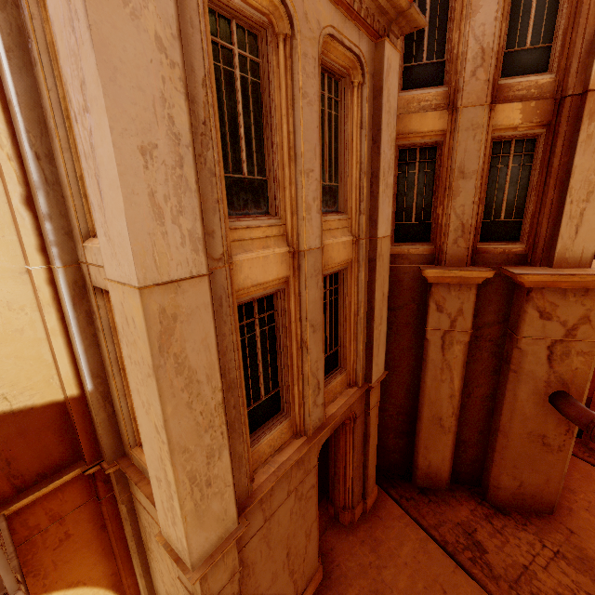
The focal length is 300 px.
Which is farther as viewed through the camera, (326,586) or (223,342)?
(326,586)

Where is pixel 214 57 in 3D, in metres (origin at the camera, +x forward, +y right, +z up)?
(3.84, -1.07, 3.10)

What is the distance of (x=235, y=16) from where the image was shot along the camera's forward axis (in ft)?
12.9

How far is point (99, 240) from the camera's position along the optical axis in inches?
126

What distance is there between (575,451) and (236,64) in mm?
16275

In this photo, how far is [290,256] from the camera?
5.10 m

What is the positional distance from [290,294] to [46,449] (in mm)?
5244

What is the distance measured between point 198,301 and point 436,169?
750 centimetres

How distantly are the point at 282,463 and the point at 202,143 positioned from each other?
17.6 feet

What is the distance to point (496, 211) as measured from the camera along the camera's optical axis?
26.1 ft

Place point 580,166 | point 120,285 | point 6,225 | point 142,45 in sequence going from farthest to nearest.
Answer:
point 580,166, point 6,225, point 120,285, point 142,45

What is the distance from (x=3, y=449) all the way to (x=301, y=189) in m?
6.55

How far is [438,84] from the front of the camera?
7.48 metres

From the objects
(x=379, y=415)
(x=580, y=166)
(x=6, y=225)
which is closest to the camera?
(x=6, y=225)

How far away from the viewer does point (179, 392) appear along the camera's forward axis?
339 centimetres

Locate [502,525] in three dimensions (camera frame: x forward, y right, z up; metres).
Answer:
(8.81, 6.07, -6.76)

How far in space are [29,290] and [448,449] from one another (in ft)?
37.6

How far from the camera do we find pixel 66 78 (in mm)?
2779

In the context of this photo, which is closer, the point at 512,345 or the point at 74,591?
the point at 74,591

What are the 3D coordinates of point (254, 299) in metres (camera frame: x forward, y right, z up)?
(4.84, -0.70, -0.04)

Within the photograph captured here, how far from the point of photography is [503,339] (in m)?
8.55

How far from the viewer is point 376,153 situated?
255 inches

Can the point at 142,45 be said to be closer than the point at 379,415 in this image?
Yes
